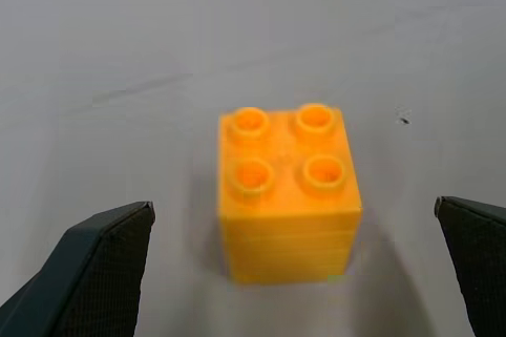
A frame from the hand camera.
Q: Check the length of the orange cube seen at (288, 194).
(1) 4.9 centimeters (2) 7.2 centimeters
A: 1
Q: Set the gripper width for the orange cube seen at (288, 194): how wide is it?
(1) 9.7 centimeters (2) 4.9 centimeters (3) 6.9 centimeters (4) 3.5 centimeters
A: 4
